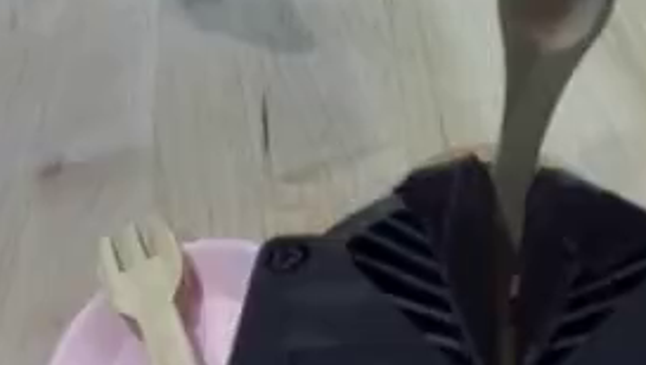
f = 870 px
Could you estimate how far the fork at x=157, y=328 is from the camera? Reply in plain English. Looking through the camera, the fork at x=157, y=328 is about 27.7 centimetres away.
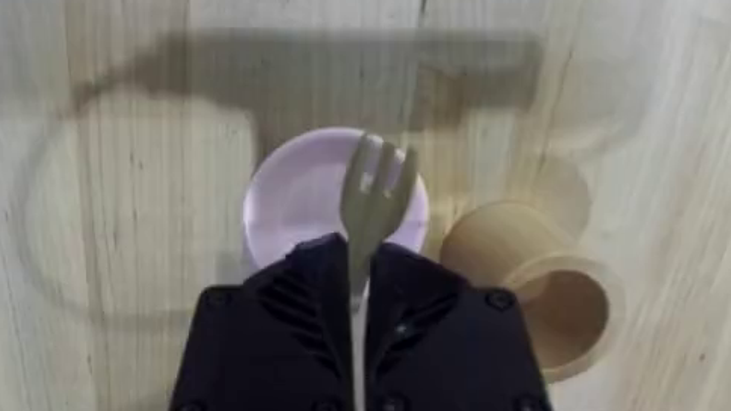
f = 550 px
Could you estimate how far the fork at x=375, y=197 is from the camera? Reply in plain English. Looking through the camera, the fork at x=375, y=197 is about 20.4 centimetres away.
